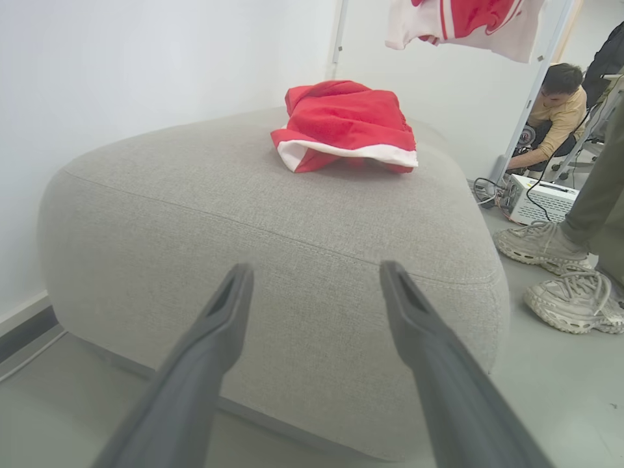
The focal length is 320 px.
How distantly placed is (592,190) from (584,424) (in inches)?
23.31

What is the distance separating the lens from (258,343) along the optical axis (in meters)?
0.32

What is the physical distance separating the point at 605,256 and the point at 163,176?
916mm

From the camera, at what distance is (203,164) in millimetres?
368

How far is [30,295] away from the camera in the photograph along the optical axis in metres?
0.53

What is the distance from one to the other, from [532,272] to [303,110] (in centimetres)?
97.7

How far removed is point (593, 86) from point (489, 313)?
2300 millimetres

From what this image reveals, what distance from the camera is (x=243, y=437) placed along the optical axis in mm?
438

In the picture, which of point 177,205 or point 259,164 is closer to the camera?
point 177,205

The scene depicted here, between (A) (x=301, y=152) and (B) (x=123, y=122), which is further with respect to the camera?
(B) (x=123, y=122)

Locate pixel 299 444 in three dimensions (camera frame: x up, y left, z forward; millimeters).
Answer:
(-303, 17, 435)

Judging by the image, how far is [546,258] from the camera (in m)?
0.98

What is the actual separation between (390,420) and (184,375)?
30.2 centimetres

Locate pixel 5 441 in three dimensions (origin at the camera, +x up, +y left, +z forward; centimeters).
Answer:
(-26.9, 39.9, 38.2)

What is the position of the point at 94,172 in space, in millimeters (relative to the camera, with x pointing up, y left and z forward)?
(69, 243, 359)

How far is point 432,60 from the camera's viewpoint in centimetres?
148.8

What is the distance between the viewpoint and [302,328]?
0.966 ft

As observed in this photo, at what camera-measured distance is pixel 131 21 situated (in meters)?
0.55

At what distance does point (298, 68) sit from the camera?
1.34 m

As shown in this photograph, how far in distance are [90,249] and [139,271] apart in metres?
0.07

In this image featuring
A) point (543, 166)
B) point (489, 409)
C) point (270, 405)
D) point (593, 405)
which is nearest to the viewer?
point (489, 409)

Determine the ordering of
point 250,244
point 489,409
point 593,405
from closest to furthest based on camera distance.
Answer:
point 489,409
point 250,244
point 593,405

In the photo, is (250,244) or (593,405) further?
(593,405)
